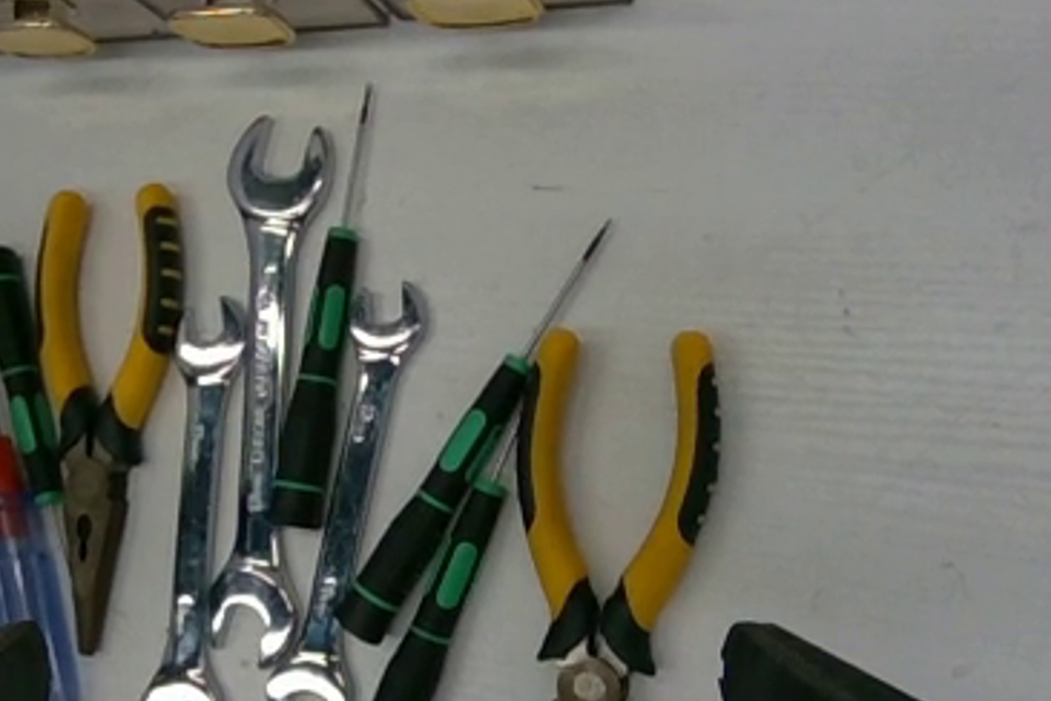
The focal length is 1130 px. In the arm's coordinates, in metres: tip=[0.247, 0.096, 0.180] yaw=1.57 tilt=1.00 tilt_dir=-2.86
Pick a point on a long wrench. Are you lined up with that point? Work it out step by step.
Long wrench: pixel (279, 208)
Where the gripper would land if lowered vertically: (655, 616)
Error right in the picture ≈ -0.120 m
Error up in the picture ≈ 0.137 m
Picture right, in the arm's axes = (cos(yaw), sin(yaw)) = (cos(1.57), sin(1.57)) = (0.001, 1.000)
Picture up, in the arm's axes = (-sin(yaw), cos(yaw)) = (-1.000, 0.001)
Move = error right × picture right + error up × picture up = -0.120 × (0.001, 1.000) + 0.137 × (-1.000, 0.001) = (-0.137, -0.120) m
Goal = tip + move = (0.247, 0.096) + (-0.137, -0.120) = (0.110, -0.024) m
Length of the move = √((-0.137)² + (-0.120)²) = 0.182 m
Lined up (within 0.02 m)? 0.182 ≥ 0.02, so no
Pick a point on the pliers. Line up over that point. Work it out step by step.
Pliers: pixel (598, 642)
Where the gripper would land if lowered vertically: (655, 616)
Error right in the picture ≈ -0.017 m
Error up in the picture ≈ -0.007 m
Picture right, in the arm's axes = (cos(yaw), sin(yaw)) = (cos(1.57), sin(1.57)) = (0.001, 1.000)
Picture up, in the arm's axes = (-sin(yaw), cos(yaw)) = (-1.000, 0.001)
Move = error right × picture right + error up × picture up = -0.017 × (0.001, 1.000) + (-0.007) × (-1.000, 0.001) = (0.007, -0.017) m
Goal = tip + move = (0.247, 0.096) + (0.007, -0.017) = (0.254, 0.079) m
Length of the move = √(0.007² + (-0.017)²) = 0.018 m
Already lined up (within 0.02 m)? 0.018 < 0.02, so yes
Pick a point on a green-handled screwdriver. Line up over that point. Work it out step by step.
Green-handled screwdriver: pixel (409, 547)
Where the gripper would land if lowered vertically: (655, 616)
Error right in the picture ≈ -0.073 m
Error up in the picture ≈ 0.022 m
Picture right, in the arm's axes = (cos(yaw), sin(yaw)) = (cos(1.57), sin(1.57)) = (0.001, 1.000)
Picture up, in the arm's axes = (-sin(yaw), cos(yaw)) = (-1.000, 0.001)
Move = error right × picture right + error up × picture up = -0.073 × (0.001, 1.000) + 0.022 × (-1.000, 0.001) = (-0.022, -0.073) m
Goal = tip + move = (0.247, 0.096) + (-0.022, -0.073) = (0.225, 0.023) m
Length of the move = √((-0.022)² + (-0.073)²) = 0.076 m
Already lined up (within 0.02 m)? 0.076 ≥ 0.02, so no
